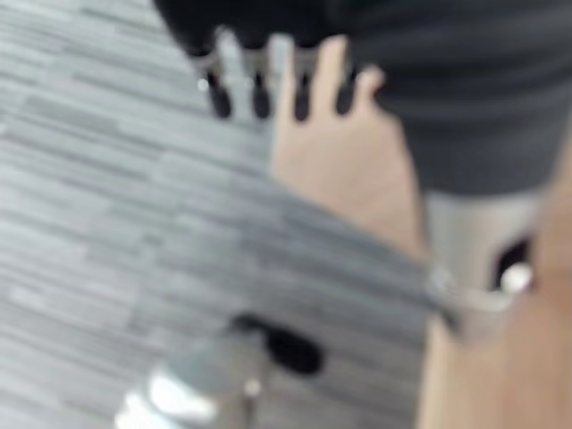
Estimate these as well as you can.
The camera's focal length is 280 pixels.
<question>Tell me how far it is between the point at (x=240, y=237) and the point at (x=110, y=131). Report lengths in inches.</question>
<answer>approx 15.7 inches</answer>
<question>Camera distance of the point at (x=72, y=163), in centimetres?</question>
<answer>About 62.6 centimetres from the camera.</answer>
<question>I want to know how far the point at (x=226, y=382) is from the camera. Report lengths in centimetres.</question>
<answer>Its depth is about 23.9 centimetres.</answer>
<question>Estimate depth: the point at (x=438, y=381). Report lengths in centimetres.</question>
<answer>The point at (x=438, y=381) sits about 49.5 centimetres away.</answer>
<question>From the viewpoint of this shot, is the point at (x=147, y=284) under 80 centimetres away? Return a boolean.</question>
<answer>True</answer>
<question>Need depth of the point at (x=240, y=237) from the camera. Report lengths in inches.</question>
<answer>Around 23.8 inches.</answer>
